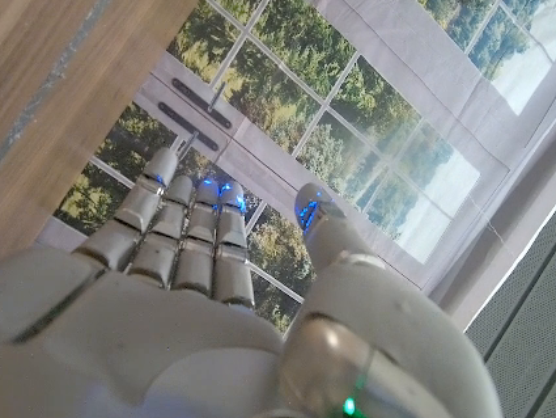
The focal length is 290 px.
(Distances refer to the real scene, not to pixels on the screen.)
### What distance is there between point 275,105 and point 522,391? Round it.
From point 275,105 to point 522,391 it is 132 cm.

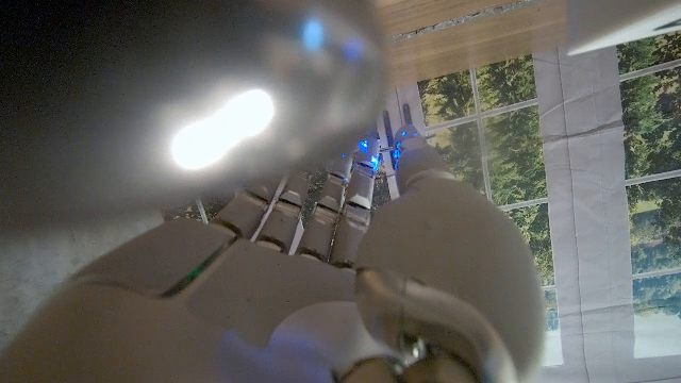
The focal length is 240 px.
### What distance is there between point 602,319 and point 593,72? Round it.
From point 602,319 to point 593,72 it is 51 cm.

